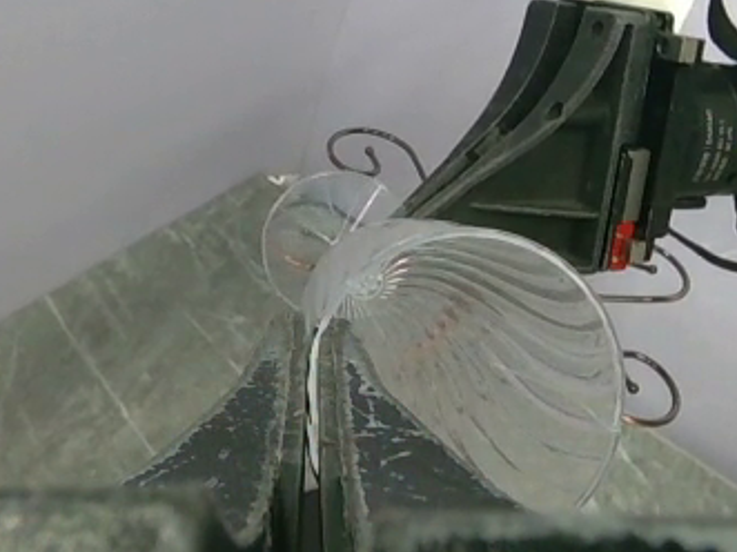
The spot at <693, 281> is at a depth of 86.3cm.
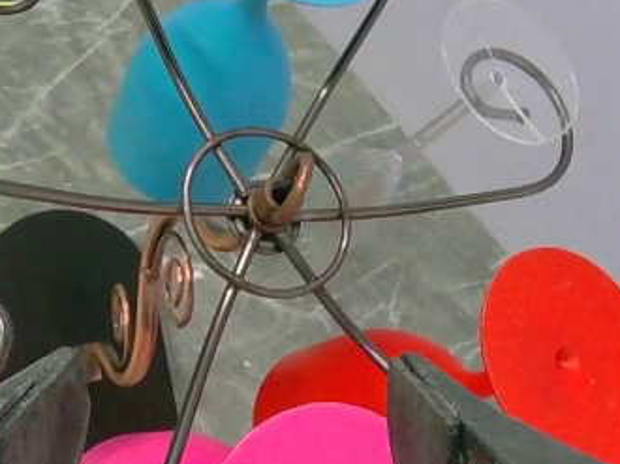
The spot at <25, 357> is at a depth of 46.6cm.
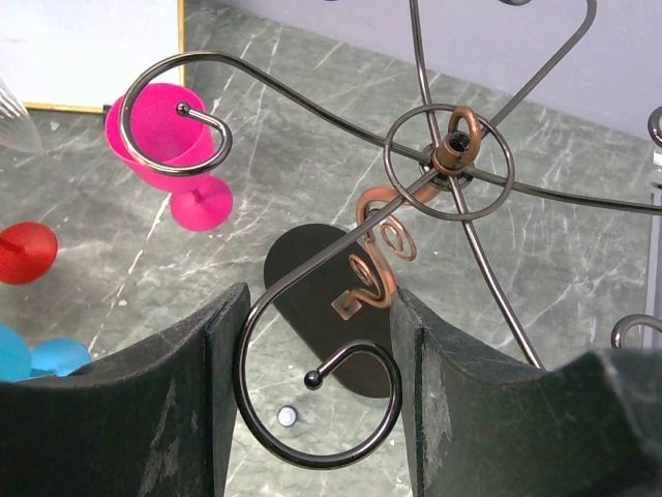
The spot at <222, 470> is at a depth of 10.9cm.
